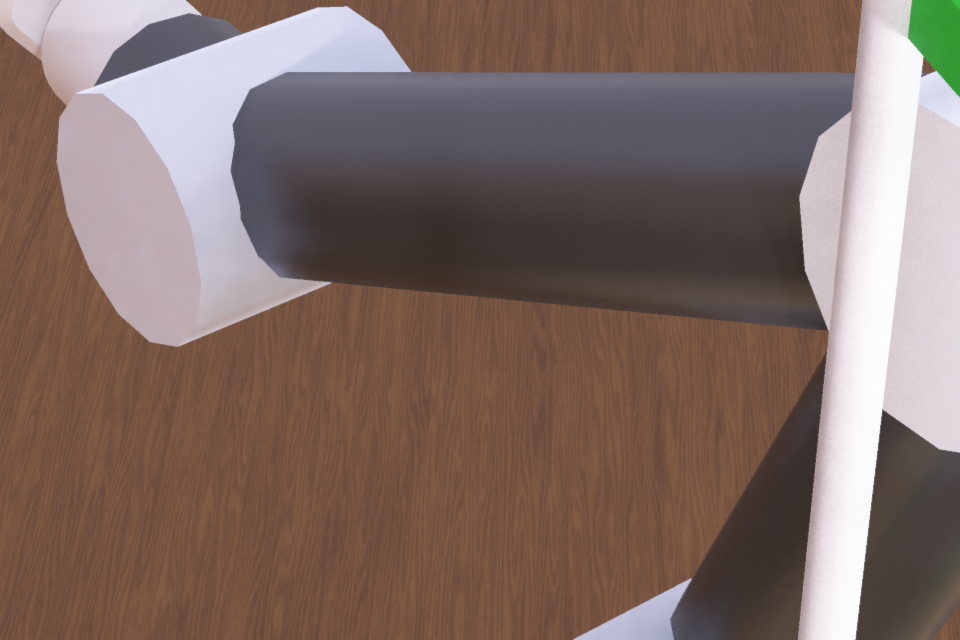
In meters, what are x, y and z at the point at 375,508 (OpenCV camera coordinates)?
(-0.094, 0.169, 2.530)

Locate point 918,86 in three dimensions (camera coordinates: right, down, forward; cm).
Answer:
(7.1, -3.8, 45.3)

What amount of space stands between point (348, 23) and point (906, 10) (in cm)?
69.7

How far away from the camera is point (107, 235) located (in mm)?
1121

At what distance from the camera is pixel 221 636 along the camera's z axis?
238.8 centimetres

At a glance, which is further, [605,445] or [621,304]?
[605,445]

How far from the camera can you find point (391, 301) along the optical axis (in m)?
2.795

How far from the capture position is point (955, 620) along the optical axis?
2415 mm

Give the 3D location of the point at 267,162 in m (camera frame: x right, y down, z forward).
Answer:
(-0.079, -0.059, 1.051)

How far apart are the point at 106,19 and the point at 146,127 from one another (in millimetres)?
136

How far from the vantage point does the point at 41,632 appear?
7.841 ft

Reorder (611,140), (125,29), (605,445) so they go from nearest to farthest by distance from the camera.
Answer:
(611,140) < (125,29) < (605,445)

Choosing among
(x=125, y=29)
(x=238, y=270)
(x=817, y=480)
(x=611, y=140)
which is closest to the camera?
(x=817, y=480)

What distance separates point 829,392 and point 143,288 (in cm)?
65.2

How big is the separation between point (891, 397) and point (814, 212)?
58 mm

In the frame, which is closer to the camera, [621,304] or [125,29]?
[621,304]

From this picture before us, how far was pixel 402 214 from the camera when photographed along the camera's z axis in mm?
991

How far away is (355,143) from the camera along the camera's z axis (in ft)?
3.323

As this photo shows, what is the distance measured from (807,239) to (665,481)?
175.4 centimetres

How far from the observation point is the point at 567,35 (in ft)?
10.604

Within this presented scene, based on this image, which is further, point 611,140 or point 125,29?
point 125,29

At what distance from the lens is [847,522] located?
0.502m

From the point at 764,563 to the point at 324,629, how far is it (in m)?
1.494
